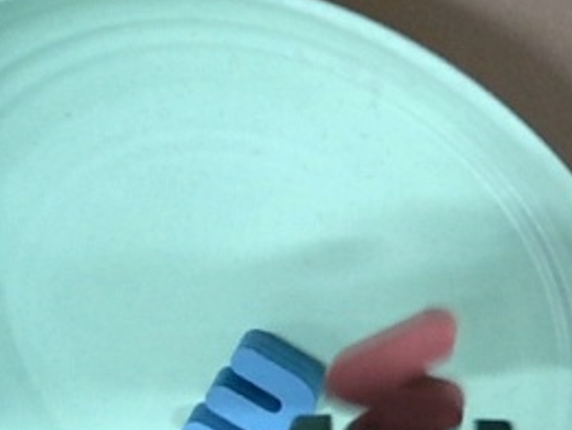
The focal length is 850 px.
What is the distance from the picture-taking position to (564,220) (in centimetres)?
16.2

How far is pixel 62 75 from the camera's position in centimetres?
19.0

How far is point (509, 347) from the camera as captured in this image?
0.632ft

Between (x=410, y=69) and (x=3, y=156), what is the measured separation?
0.324 ft

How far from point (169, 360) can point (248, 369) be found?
24 millimetres

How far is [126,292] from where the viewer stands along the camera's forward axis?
0.218 metres

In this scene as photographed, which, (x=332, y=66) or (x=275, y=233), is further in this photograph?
(x=275, y=233)

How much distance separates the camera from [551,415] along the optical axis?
194 mm

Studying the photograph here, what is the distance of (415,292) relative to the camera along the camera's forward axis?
195mm

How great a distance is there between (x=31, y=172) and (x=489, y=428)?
0.119m

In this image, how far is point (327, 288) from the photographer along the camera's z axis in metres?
0.202

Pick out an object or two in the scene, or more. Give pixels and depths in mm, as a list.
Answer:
- green plate [75, 207]: 211 mm

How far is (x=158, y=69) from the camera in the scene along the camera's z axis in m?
0.184

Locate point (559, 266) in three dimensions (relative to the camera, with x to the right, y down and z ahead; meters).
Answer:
(0.057, 0.011, 0.172)

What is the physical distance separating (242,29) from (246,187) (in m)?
0.039

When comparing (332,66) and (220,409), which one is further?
(220,409)

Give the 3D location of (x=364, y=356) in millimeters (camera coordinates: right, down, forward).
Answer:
(16, 27, 167)
